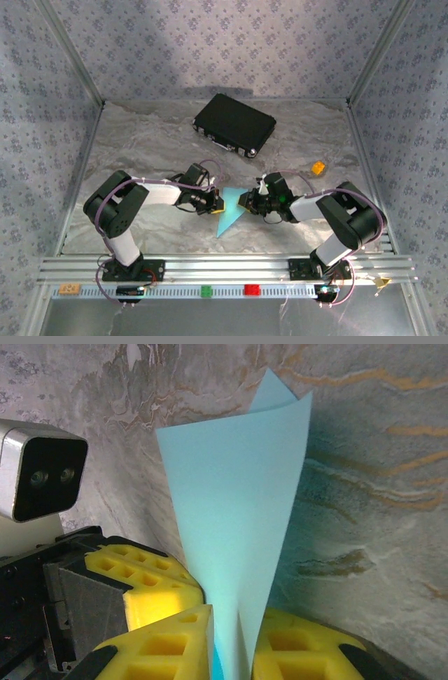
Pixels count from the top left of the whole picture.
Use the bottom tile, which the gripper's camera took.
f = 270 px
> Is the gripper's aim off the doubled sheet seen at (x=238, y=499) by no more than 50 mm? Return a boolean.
true
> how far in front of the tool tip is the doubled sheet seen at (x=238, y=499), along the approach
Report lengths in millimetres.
15 mm
